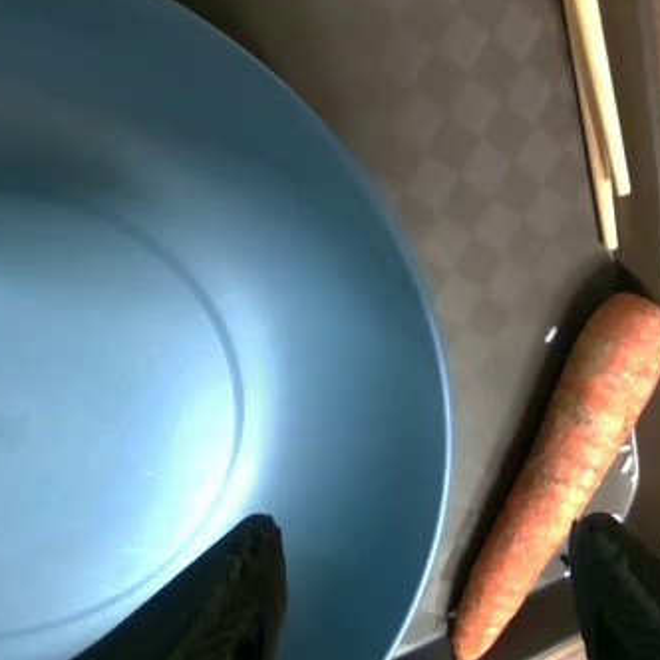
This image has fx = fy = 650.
[INFO] fingertips to the dark serving tray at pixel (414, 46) (m; count right and down and forward as positive): (-0.001, -0.062, +0.119)
[INFO] distance from fingertips to the carrot (m): 0.112
